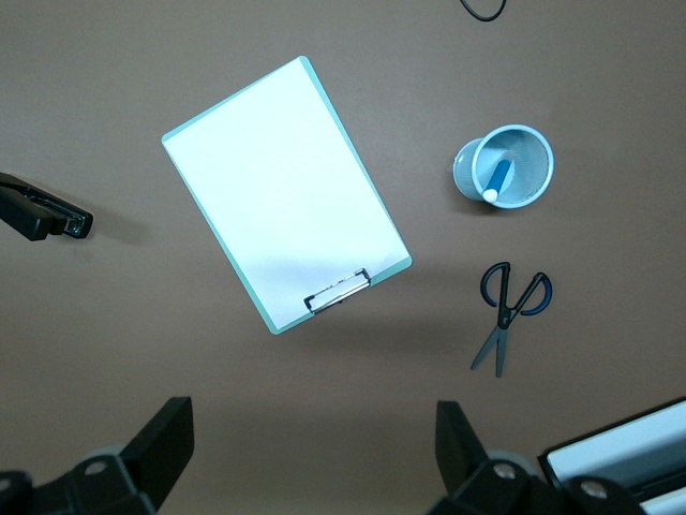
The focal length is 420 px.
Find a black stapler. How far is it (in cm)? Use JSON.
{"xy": [32, 211], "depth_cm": 48.6}
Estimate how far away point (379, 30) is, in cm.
52.5
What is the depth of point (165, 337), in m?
0.592
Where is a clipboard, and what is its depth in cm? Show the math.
Position in the image: (268, 161)
Edge pixels: (232, 95), (340, 301)
Apparent size = √((340 - 232)² + (301 - 95)²) = 233 px
Physical size ≈ 30.8 cm
Depth = focal length · physical size / apparent size = 420 · 30.8 / 233 = 55.5 cm
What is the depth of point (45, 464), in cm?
62.7
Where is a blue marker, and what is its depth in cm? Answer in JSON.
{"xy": [498, 176], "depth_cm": 47.2}
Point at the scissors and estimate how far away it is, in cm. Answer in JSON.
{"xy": [506, 313], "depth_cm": 56.8}
